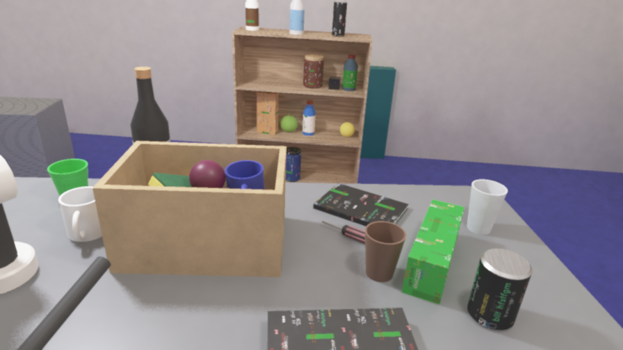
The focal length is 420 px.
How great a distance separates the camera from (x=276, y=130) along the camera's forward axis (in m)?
1.931

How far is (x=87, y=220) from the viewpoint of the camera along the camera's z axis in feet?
2.656

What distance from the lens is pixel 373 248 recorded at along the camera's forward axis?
2.385 ft

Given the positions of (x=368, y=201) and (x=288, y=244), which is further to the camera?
(x=368, y=201)

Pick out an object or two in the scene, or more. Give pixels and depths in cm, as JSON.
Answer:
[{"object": "mug", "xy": [80, 214], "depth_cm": 79.9}, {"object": "cup", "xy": [69, 178], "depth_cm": 91.0}, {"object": "box", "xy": [432, 252], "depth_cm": 71.6}]

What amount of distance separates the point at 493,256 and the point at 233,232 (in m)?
0.418

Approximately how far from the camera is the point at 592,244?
247.0 cm

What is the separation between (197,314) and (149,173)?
1.098 ft

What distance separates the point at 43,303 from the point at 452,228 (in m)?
0.704

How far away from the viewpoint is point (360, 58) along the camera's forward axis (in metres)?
1.863

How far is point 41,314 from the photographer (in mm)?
655

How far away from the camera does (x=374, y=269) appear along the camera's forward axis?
2.455 feet

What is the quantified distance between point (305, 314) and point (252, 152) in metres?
0.350

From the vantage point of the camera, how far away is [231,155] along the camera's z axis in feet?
2.807

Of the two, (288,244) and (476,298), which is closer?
(476,298)

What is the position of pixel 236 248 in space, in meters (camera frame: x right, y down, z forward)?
(-0.130, 0.127, 0.730)

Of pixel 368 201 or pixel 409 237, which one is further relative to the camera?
pixel 368 201

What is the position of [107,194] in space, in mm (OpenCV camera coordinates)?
(-326, 32, 678)
